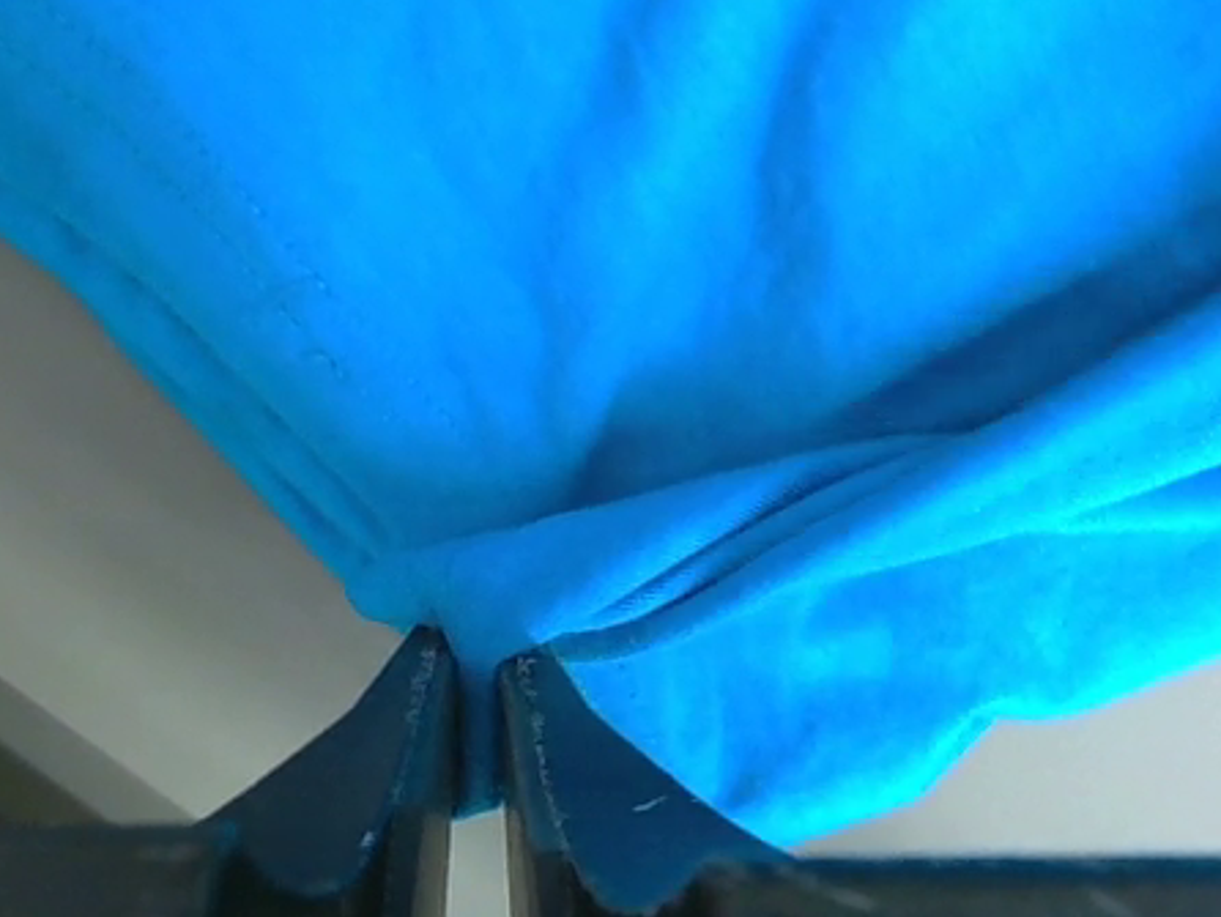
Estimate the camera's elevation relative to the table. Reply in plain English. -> It's 135 mm up.
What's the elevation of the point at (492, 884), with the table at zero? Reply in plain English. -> It's 0 mm up.
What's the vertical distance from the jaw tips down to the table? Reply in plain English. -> The drop is 25 mm.
